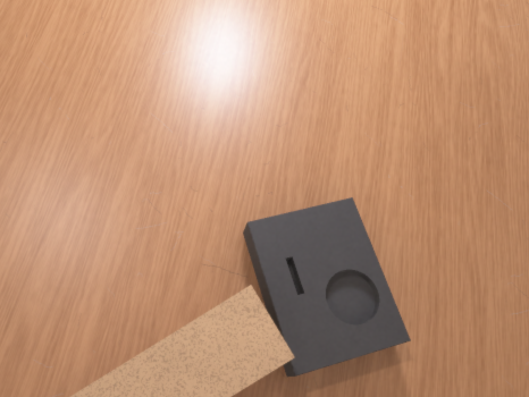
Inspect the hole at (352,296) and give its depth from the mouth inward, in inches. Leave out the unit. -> 0.3
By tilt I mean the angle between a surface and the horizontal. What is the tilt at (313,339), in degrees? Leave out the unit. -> 0
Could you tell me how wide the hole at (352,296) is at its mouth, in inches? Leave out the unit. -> 1.4
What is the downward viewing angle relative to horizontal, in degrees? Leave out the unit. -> 65
